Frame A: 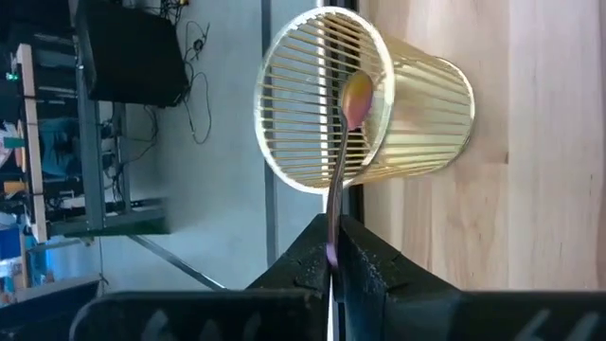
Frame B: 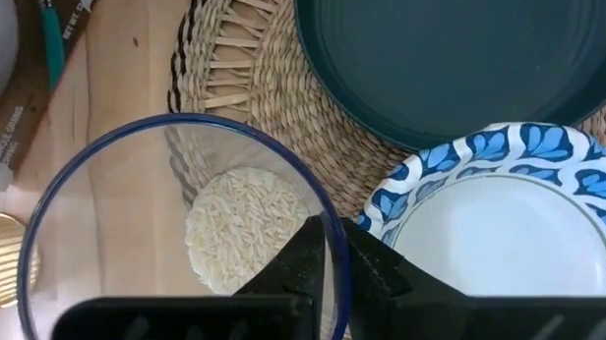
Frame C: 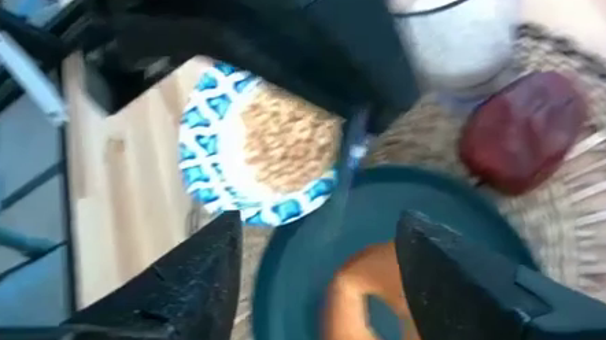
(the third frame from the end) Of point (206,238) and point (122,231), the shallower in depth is point (206,238).
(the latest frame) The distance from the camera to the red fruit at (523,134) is 0.25 metres.
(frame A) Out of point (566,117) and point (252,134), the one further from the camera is point (252,134).
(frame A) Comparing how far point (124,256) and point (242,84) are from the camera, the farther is point (124,256).
